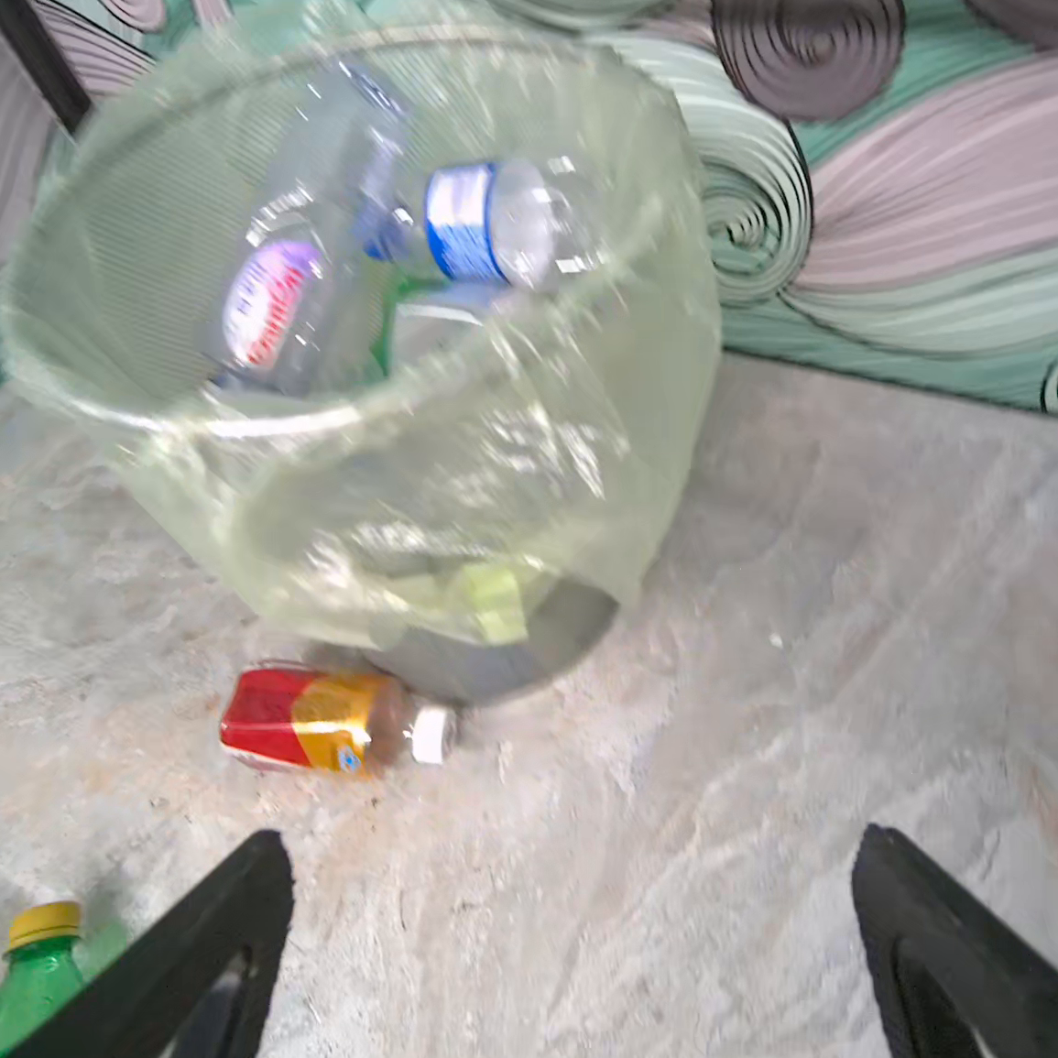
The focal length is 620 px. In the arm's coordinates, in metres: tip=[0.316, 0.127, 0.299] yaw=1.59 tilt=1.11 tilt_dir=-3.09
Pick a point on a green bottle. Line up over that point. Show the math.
Green bottle: pixel (46, 980)
Going straight down, the gripper lands at: (597, 969)
Gap right in the picture ≈ -0.286 m
Gap up in the picture ≈ -0.008 m
Picture right, in the arm's axes = (cos(yaw), sin(yaw)) = (cos(1.59), sin(1.59)) = (-0.019, 1.000)
Picture up, in the arm's axes = (-sin(yaw), cos(yaw)) = (-1.000, -0.019)
Move = gap right × picture right + gap up × picture up = -0.286 × (-0.019, 1.000) + (-0.008) × (-1.000, -0.019) = (0.013, -0.286) m
Target = tip + move = (0.316, 0.127) + (0.013, -0.286) = (0.329, -0.159) m
Distance to move = √(0.013² + (-0.286)²) = 0.286 m
Lined up already (within 0.02 m)? 0.286 ≥ 0.02, so no
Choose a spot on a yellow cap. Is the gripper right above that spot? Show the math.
Yellow cap: pixel (52, 919)
Going straight down, the gripper lands at: (597, 969)
Gap right in the picture ≈ -0.294 m
Gap up in the picture ≈ 0.018 m
Picture right, in the arm's axes = (cos(yaw), sin(yaw)) = (cos(1.59), sin(1.59)) = (-0.019, 1.000)
Picture up, in the arm's axes = (-sin(yaw), cos(yaw)) = (-1.000, -0.019)
Move = gap right × picture right + gap up × picture up = -0.294 × (-0.019, 1.000) + 0.018 × (-1.000, -0.019) = (-0.012, -0.294) m
Target = tip + move = (0.316, 0.127) + (-0.012, -0.294) = (0.304, -0.167) m
Distance to move = √((-0.012)² + (-0.294)²) = 0.294 m
Lined up (within 0.02 m)? 0.294 ≥ 0.02, so no
